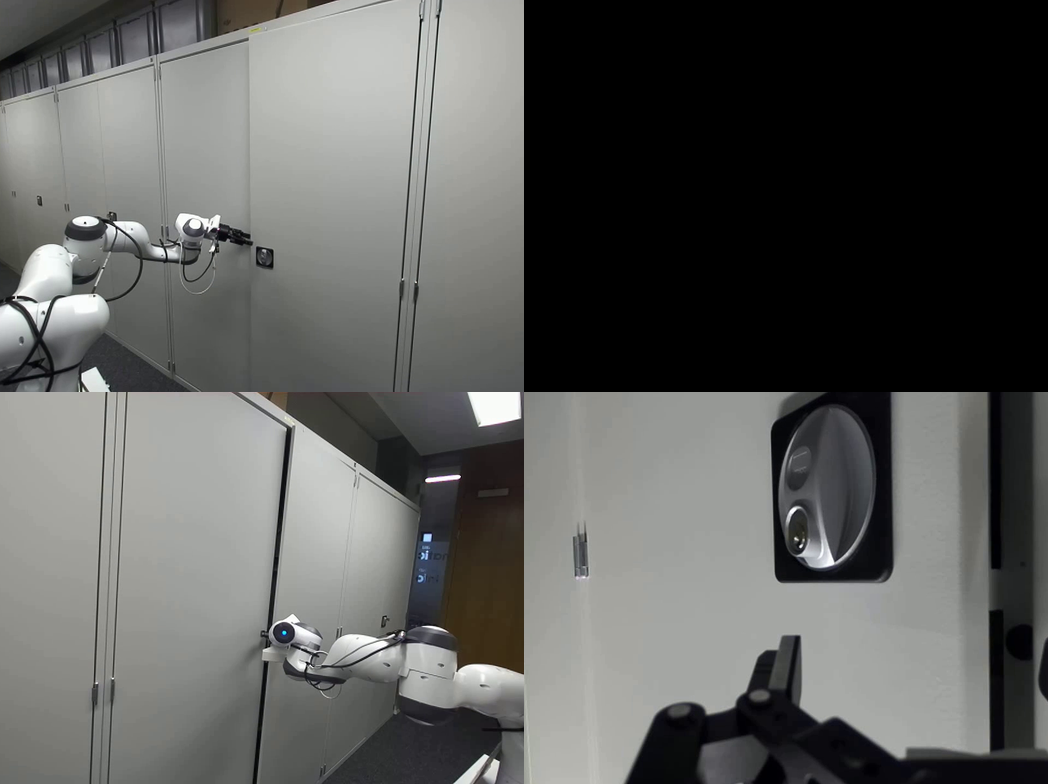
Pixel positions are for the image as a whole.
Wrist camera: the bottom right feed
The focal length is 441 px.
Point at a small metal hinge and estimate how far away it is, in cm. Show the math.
Pixel: (580, 552)
Opposite edges: (579, 524), (582, 578)
Apparent span = sqrt((582 - 579)^2 + (578 - 524)^2) = 54 px
Actual span ≈ 8.3 cm
Distance = focal length * actual span / apparent span = 441 * 8.3 / 54 = 67.8 cm
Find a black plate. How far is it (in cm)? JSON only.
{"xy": [881, 482], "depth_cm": 19.1}
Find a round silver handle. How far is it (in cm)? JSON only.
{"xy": [845, 475], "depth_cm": 20.0}
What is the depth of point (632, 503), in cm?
47.7
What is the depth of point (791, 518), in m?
0.212
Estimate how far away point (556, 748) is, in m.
0.905
